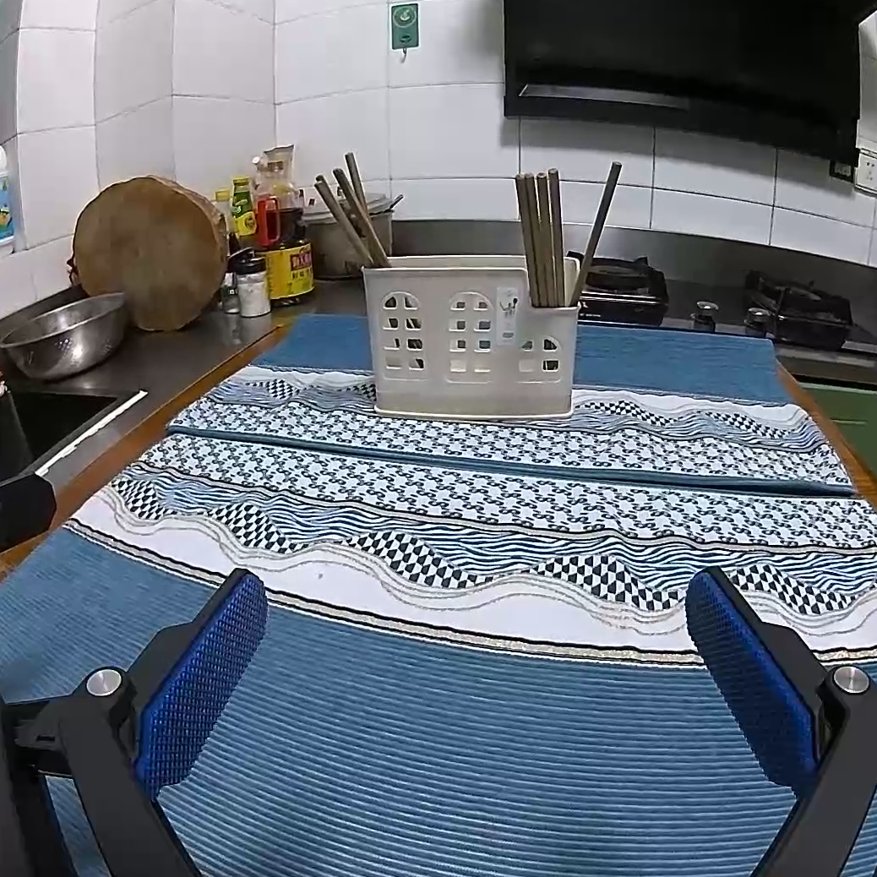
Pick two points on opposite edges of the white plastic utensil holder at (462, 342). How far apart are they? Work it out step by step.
Real size: about 18.8 cm
Opposite edges: (369, 337), (575, 337)
Size in the image = 575 - 369 = 206 px
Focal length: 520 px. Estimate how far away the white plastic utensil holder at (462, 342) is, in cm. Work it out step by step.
Distance from the camera = focal length * real size / size in the image = 520 * 18.8 / 206 = 47.5 cm
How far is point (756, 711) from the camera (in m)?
0.071
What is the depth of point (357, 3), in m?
0.982
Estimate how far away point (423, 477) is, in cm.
41.1
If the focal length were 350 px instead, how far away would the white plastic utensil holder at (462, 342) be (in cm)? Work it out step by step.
Distance from the camera = focal length * real size / size in the image = 350 * 18.8 / 206 = 31.9 cm
